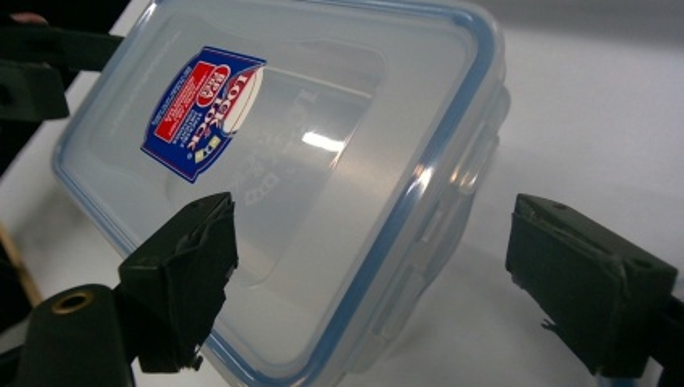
In this image, the depth of the spot at pixel (254, 195) is roughly 11.0 centimeters.
The z-distance from the camera to the spot at pixel (110, 76) is 18.2 centimeters.
The camera depth at the spot at pixel (355, 336) is 9.3 centimeters.
The spot at pixel (312, 315) sits 9.3 centimeters from the camera.
The spot at pixel (410, 105) has a depth from the camera of 9.7 centimeters.
The spot at pixel (425, 54) lies at roughly 9.9 centimeters from the camera.
From the lens, the spot at pixel (523, 273) is about 8.5 centimeters away.
